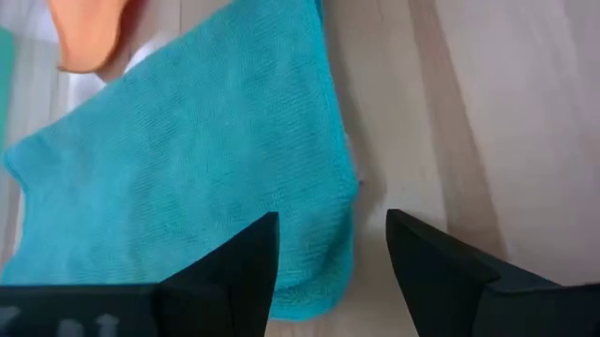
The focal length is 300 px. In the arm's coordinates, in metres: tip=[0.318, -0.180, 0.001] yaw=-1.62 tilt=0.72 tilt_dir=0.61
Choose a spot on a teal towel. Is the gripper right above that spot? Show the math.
Teal towel: at (202, 145)
Going straight down, the gripper lands at: (333, 224)
Error right in the image ≈ -0.070 m
Error up in the image ≈ 0.041 m
Image right, in the arm's axes = (cos(yaw), sin(yaw)) = (cos(-1.62), sin(-1.62)) = (-0.049, -0.999)
Image up, in the arm's axes = (-sin(yaw), cos(yaw)) = (0.999, -0.049)
Move = error right · image right + error up · image up = -0.070 · (-0.049, -0.999) + 0.041 · (0.999, -0.049) = (0.044, 0.068) m
Goal = tip + move = (0.318, -0.180) + (0.044, 0.068) = (0.362, -0.112) m
Length of the move = √(0.044² + 0.068²) = 0.081 m
Lined up (within 0.02 m)? 0.081 ≥ 0.02, so no
